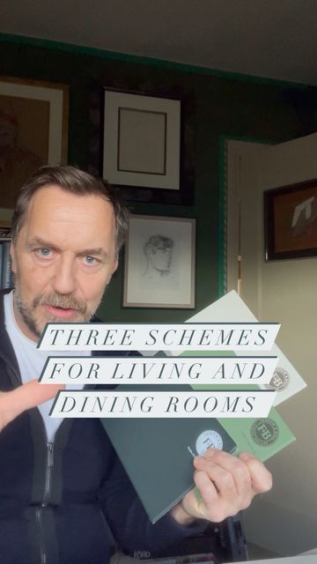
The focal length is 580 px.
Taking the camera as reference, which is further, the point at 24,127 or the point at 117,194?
the point at 24,127

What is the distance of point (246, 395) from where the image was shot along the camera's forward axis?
0.96ft

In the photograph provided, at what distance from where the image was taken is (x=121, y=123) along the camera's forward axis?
0.85 meters

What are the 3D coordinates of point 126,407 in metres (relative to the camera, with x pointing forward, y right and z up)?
(0.28, -0.02, -0.06)

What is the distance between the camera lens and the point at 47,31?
122cm

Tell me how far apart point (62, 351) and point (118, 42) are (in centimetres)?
110

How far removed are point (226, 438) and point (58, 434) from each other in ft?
0.34

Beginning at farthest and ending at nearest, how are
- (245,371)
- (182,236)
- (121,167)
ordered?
(182,236), (121,167), (245,371)

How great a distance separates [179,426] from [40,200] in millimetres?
139

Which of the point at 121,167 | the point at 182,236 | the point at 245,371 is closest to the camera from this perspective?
the point at 245,371

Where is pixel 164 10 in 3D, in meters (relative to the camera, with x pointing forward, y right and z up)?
(1.13, 0.01, 0.52)

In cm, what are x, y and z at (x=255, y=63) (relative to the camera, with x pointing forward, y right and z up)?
(117, 19, 44)

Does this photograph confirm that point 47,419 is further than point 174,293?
No

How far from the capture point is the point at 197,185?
1316mm

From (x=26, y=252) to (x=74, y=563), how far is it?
206 millimetres

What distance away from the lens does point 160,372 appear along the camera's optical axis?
11.3 inches

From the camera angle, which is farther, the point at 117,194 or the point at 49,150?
the point at 49,150

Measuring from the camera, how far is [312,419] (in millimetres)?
668

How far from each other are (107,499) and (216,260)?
94 centimetres

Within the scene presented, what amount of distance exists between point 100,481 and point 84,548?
0.15 feet

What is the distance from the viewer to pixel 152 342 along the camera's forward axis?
0.28 metres

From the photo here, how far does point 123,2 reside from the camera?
111 cm

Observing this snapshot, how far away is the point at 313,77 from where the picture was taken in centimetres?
111
